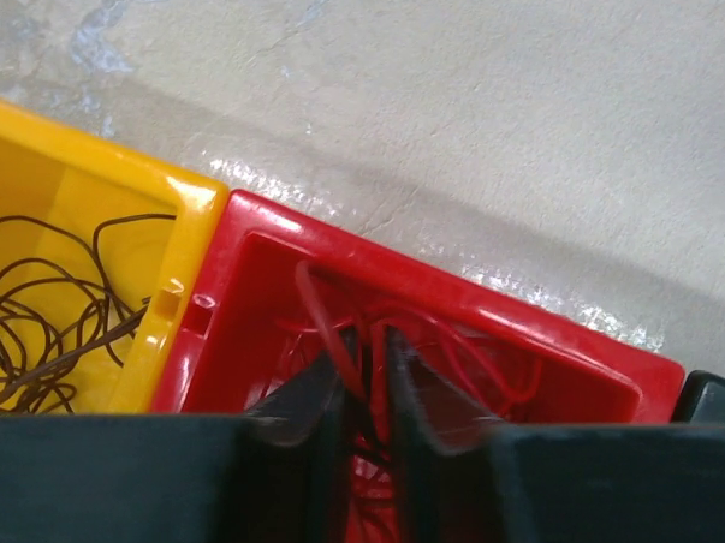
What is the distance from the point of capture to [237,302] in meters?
0.126

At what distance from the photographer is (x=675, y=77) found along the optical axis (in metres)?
0.182

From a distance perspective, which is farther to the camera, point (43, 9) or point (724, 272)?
point (43, 9)

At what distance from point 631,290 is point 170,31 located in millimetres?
223

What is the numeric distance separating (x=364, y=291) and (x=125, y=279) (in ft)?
0.423

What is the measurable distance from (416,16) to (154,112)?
0.394ft

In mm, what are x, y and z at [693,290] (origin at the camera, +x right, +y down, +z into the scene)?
(129, 7, 179)

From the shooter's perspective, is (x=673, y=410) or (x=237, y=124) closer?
(x=673, y=410)

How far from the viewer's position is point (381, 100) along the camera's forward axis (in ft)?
0.645

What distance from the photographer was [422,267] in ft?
0.383

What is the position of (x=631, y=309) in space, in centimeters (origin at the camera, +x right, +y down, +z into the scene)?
(10.6, 1.5, 18.2)

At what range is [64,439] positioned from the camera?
1.31 inches

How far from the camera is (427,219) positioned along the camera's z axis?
19.3 cm

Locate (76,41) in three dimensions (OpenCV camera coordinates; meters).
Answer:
(-0.129, -0.104, 0.215)

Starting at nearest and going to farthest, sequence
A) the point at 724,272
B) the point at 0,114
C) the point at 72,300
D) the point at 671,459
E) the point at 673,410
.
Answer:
the point at 671,459
the point at 673,410
the point at 0,114
the point at 724,272
the point at 72,300

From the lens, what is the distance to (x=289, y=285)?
5.62 inches

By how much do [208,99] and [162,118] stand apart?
2.2 cm

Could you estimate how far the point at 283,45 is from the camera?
0.664 feet

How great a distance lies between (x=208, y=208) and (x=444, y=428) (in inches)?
3.26

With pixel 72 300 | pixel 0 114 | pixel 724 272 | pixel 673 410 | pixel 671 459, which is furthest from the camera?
pixel 72 300

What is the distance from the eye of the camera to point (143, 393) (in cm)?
12.3

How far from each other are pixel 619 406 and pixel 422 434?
70mm

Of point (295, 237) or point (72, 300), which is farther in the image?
point (72, 300)
